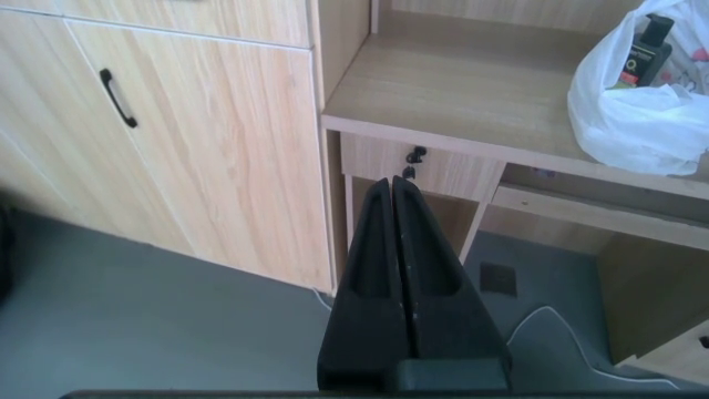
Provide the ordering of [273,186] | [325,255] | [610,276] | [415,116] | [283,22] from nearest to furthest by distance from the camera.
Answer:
[283,22] → [415,116] → [273,186] → [325,255] → [610,276]

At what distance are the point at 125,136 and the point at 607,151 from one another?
87.0 cm

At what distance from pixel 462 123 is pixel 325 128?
0.756 feet

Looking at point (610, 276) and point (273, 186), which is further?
point (610, 276)

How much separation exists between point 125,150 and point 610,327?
1.333 m

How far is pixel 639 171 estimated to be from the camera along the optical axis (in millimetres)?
533

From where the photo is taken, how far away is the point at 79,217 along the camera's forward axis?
105.0 centimetres

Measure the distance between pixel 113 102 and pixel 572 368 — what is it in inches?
49.30

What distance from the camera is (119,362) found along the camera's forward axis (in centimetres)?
90.9

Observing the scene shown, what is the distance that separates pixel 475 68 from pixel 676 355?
849 millimetres

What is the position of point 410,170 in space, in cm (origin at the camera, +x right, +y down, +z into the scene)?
(10.4, -6.2, 64.7)

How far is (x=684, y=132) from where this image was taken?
0.494 meters

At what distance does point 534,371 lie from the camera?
3.193ft

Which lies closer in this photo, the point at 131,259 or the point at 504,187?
the point at 504,187

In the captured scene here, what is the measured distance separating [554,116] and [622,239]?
27.15 inches

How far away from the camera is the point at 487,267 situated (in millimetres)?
1155

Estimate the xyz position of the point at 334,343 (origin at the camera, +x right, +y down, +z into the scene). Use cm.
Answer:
(-0.3, 2.6, 7.0)

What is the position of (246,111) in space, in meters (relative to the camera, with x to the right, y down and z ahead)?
(-0.183, -0.162, 0.628)

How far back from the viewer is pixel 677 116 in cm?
48.4

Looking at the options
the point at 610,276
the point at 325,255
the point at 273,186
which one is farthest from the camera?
the point at 610,276

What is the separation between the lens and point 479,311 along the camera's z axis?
0.073 m

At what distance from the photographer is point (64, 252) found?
3.581 feet

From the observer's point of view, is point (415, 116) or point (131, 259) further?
point (131, 259)
